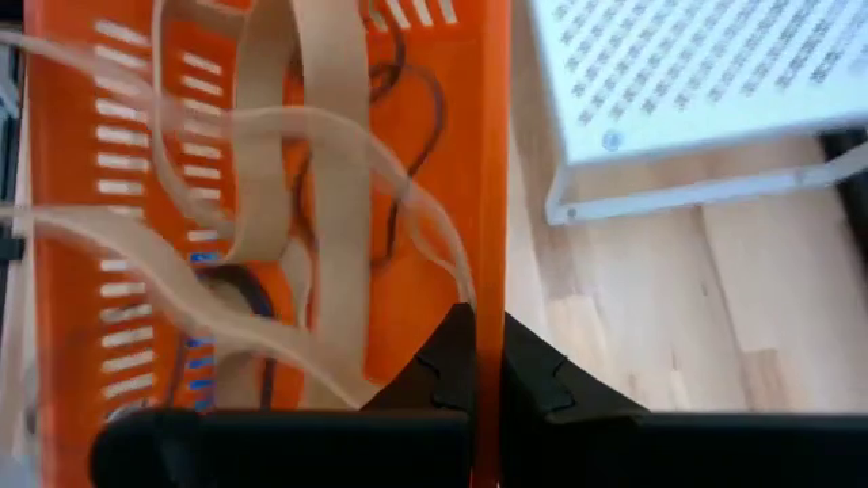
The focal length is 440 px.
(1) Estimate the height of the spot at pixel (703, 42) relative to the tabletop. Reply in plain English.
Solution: Measured up from the tabletop, the spot at pixel (703, 42) is at 137 millimetres.
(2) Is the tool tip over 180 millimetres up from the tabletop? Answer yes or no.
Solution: Yes
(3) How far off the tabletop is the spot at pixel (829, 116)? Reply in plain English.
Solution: Relative to the tabletop, the height of the spot at pixel (829, 116) is 137 millimetres.
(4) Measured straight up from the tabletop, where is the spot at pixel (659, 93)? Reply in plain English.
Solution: The spot at pixel (659, 93) is 137 millimetres above the tabletop.
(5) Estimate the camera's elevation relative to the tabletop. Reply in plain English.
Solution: The lens's height over the tabletop is 356 millimetres.
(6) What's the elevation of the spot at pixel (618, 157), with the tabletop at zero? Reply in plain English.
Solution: The spot at pixel (618, 157) is 134 millimetres above the tabletop.
